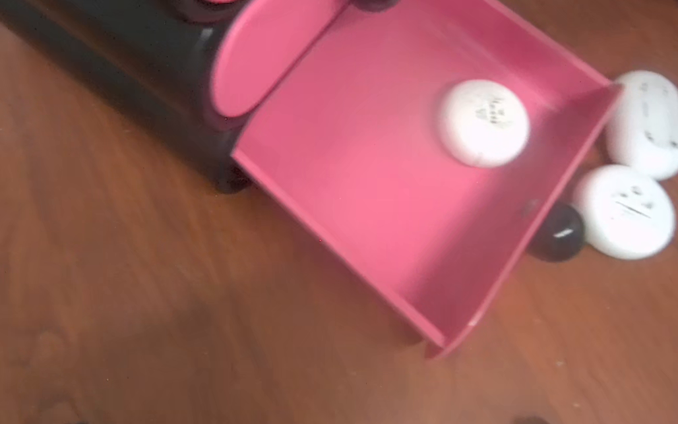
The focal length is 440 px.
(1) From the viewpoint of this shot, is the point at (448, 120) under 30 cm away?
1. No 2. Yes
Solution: 2. Yes
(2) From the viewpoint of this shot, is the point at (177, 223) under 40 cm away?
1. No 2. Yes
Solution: 2. Yes
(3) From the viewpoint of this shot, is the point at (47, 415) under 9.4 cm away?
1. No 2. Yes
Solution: 1. No
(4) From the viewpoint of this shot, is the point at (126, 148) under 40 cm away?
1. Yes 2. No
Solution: 1. Yes
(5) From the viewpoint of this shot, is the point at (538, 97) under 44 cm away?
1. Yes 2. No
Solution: 1. Yes
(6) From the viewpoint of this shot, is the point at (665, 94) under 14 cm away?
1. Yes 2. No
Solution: 2. No
